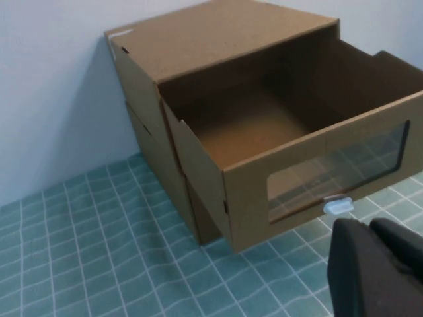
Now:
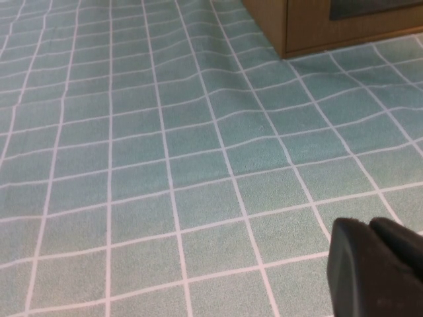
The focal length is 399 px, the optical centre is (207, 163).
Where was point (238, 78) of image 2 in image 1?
[173, 268]
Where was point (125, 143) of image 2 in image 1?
out of view
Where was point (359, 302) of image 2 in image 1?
on the gripper
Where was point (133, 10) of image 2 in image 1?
[89, 213]
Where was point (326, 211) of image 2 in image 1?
out of view
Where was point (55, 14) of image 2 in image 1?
[28, 226]
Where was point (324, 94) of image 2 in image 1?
[230, 275]
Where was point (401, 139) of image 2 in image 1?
[277, 306]
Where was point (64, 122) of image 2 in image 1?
out of view
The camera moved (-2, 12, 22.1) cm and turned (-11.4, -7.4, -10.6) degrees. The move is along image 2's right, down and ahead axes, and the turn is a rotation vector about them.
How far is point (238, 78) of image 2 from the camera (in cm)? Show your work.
Match in image 1: (173, 268)
Lens distortion: small
Without the rotation = (173, 268) rotated by (11.4, 7.4, 10.6) degrees = (214, 183)
Parallax in y = 183 - 78 = 105 px
Pixels from centre = 183 - 163 = 20 px
Depth = (focal length * move down - pixels from centre * move ahead) / parallax = (399 * 12 - 20 * 22.1) / 105 = (4788 - 442) / 105 = 4346 / 105 = 41.4 cm
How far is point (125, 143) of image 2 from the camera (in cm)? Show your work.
Match in image 1: out of view, so can't triangulate
Depth: about 34.5 cm
